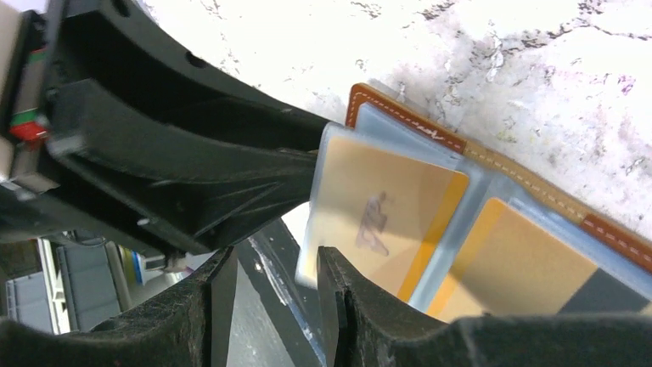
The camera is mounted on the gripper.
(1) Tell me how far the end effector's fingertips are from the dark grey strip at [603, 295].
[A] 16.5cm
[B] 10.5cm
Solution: B
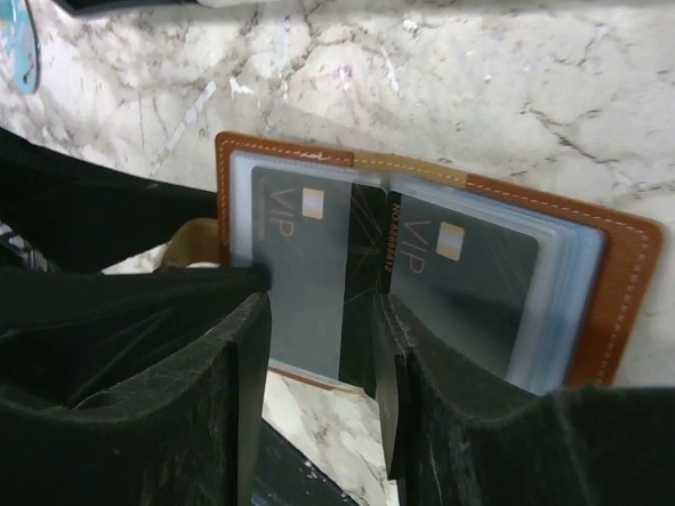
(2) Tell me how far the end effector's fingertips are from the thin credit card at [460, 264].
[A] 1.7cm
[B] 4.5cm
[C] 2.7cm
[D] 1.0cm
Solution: B
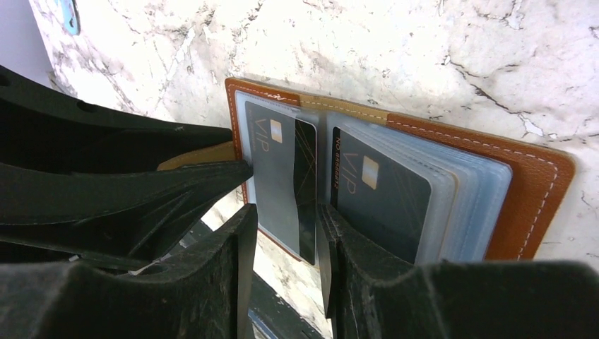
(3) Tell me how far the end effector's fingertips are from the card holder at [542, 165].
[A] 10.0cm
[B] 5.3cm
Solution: A
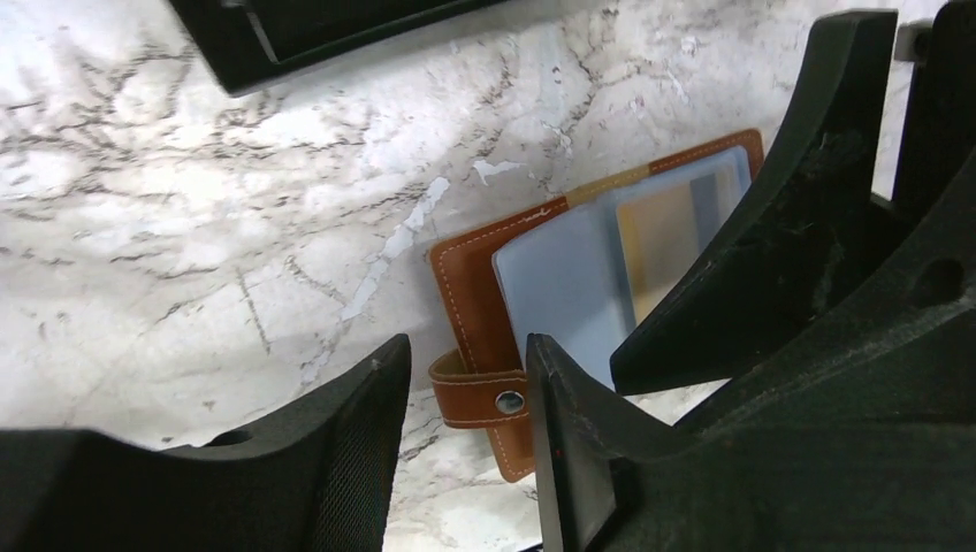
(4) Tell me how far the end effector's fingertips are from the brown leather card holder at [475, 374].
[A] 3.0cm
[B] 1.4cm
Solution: A
